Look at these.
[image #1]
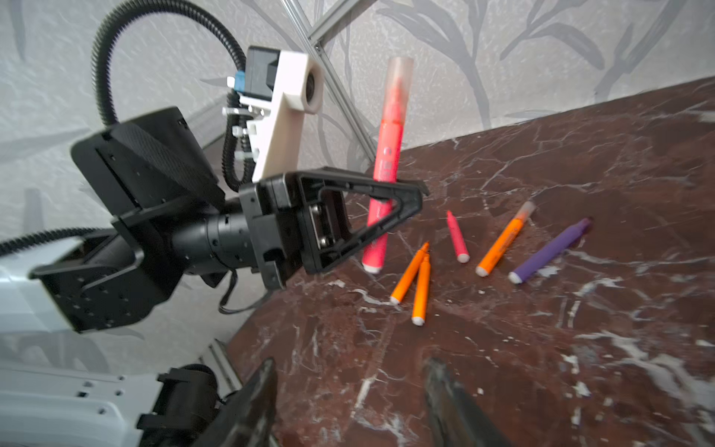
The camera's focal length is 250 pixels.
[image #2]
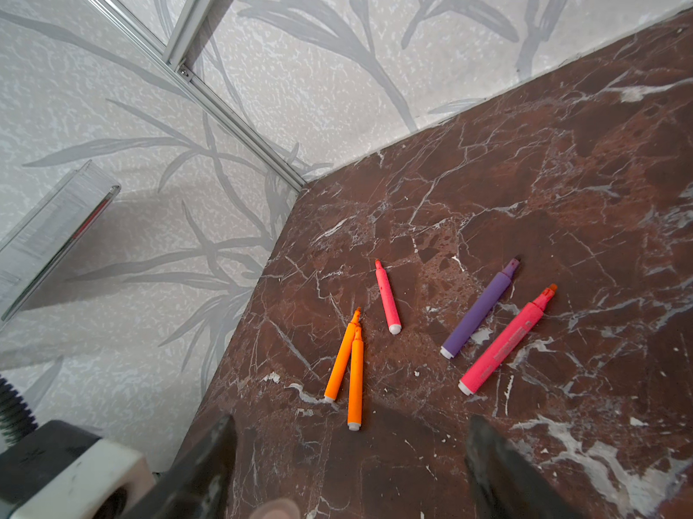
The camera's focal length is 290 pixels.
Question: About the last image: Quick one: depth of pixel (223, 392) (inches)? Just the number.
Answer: 22.2

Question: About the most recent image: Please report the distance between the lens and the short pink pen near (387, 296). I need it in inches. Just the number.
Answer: 15.2

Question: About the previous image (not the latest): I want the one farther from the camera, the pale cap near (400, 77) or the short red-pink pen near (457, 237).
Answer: short red-pink pen

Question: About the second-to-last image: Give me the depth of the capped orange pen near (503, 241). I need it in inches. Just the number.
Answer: 13.9

